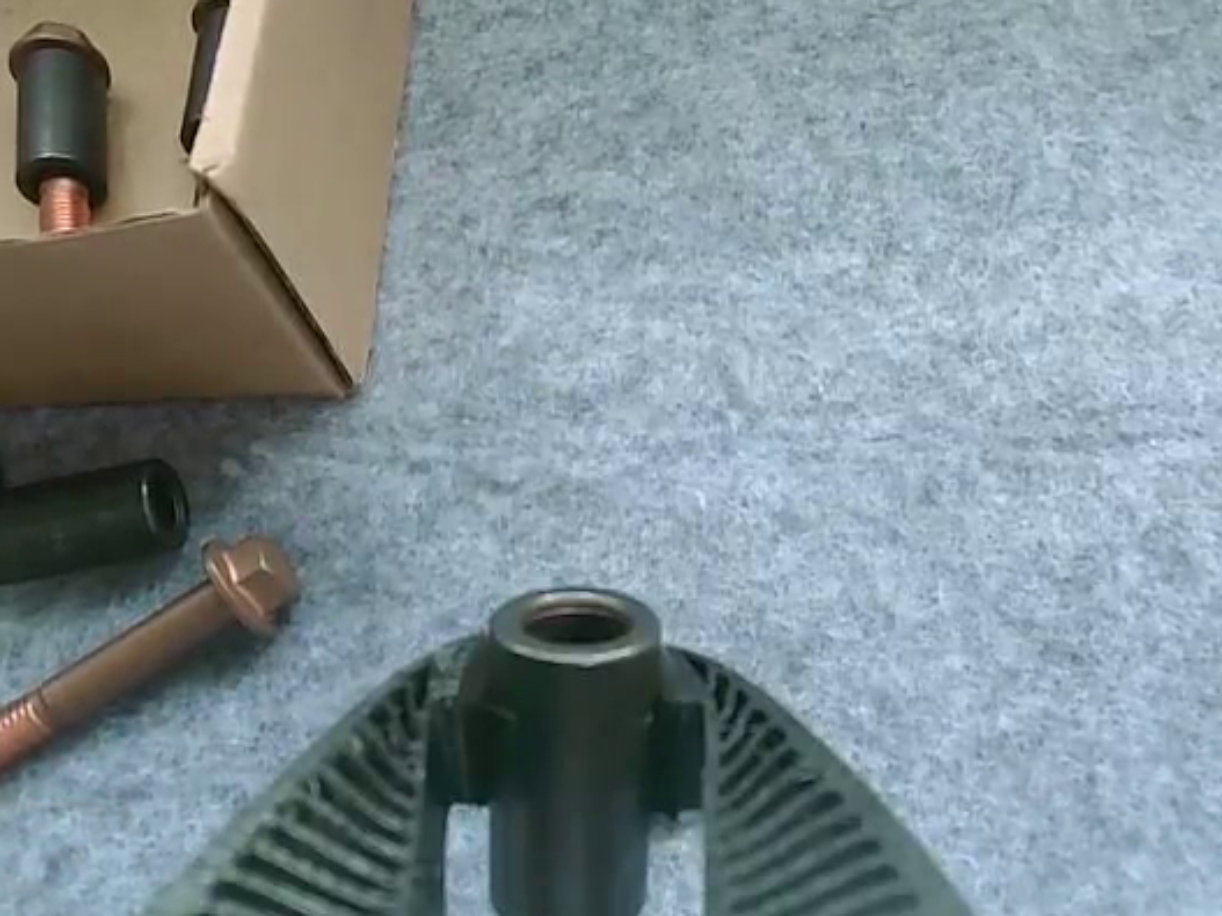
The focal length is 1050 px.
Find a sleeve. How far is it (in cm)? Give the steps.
Position in the image: (559, 768)
Endpoints: (462, 758), (655, 770)
Span in the image = sqrt((655 - 462)^2 + (770 - 758)^2) = 193 px
True span ≈ 2.1 cm
Distance from the camera = focal length * true span / span in the image = 1050 * 2.1 / 193 = 11.4 cm
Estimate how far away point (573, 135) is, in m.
0.244
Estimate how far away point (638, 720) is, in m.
0.114
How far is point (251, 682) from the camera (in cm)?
19.4
